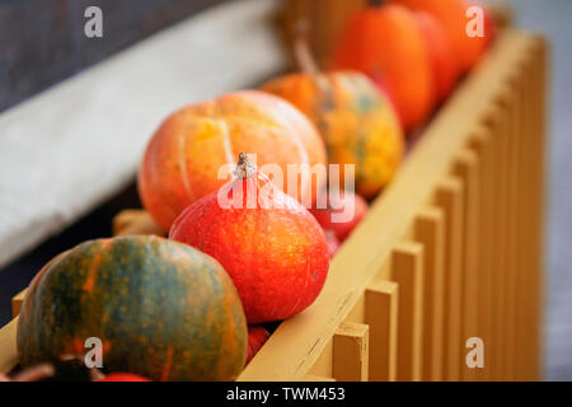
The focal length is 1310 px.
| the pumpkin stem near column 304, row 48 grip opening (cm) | 2.3 |
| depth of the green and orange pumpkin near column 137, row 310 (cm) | 128.5 |
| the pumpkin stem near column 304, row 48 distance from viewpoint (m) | 1.943 |
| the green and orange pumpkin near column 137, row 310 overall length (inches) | 8.6 |
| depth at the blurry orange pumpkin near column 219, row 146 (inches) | 63.6 |
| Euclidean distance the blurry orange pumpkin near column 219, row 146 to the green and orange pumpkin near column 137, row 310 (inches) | 15.0 |
